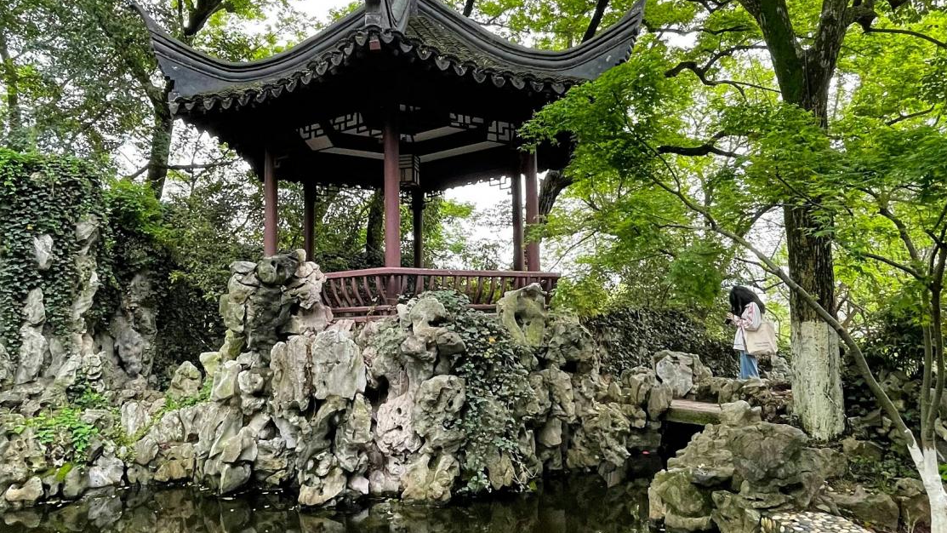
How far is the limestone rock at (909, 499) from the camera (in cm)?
407.4
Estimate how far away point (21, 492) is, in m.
5.727
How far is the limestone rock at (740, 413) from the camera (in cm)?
553.1
